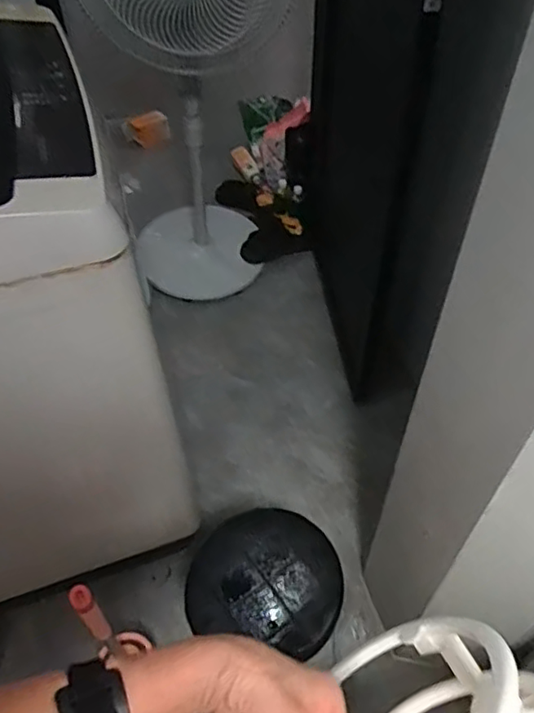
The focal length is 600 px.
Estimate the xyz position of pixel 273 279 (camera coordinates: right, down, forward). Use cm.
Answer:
(2.7, -24.7, 193.3)

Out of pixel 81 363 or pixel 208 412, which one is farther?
pixel 208 412

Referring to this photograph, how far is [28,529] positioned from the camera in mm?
1075

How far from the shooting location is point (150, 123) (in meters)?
2.500

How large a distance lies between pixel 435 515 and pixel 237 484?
2.138 ft

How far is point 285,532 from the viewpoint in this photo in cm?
102.2

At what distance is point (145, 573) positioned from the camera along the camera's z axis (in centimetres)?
126.7

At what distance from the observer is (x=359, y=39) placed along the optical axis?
145.6 centimetres

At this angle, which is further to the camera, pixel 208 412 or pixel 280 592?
pixel 208 412

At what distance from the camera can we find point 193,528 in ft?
4.246

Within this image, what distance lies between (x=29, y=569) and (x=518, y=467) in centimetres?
87.5

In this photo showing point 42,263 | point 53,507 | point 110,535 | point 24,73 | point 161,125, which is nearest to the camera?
point 42,263

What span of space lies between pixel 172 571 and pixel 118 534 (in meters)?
0.162

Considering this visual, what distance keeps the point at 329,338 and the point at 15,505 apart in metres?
0.971

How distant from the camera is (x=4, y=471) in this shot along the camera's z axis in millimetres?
949

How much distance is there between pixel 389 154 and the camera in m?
1.444

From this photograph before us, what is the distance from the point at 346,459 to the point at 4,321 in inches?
37.06

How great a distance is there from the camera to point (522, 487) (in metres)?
0.898

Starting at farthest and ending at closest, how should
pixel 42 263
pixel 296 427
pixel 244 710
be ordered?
pixel 296 427 → pixel 42 263 → pixel 244 710

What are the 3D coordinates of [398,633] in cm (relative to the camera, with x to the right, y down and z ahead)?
(12.1, 25.3, 54.1)

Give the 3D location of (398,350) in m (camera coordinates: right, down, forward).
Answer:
(0.338, -0.015, 1.503)

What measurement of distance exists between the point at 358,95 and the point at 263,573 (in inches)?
47.39
